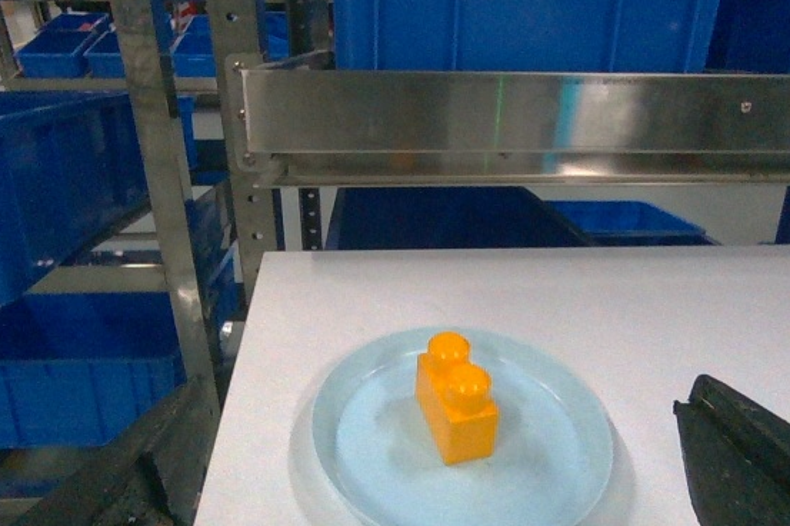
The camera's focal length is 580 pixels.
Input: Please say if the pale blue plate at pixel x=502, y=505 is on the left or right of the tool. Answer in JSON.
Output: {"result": "right"}
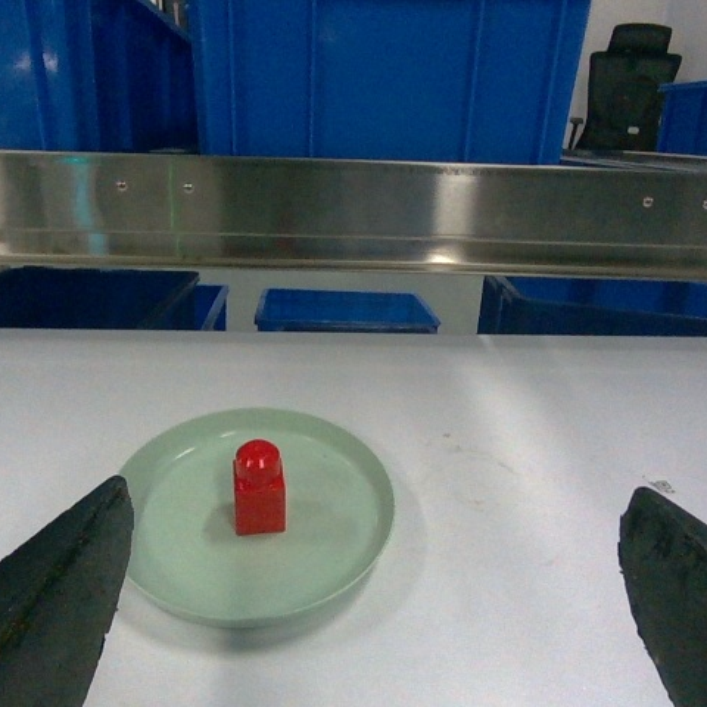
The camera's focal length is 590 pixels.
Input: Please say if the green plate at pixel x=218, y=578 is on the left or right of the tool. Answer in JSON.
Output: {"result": "left"}
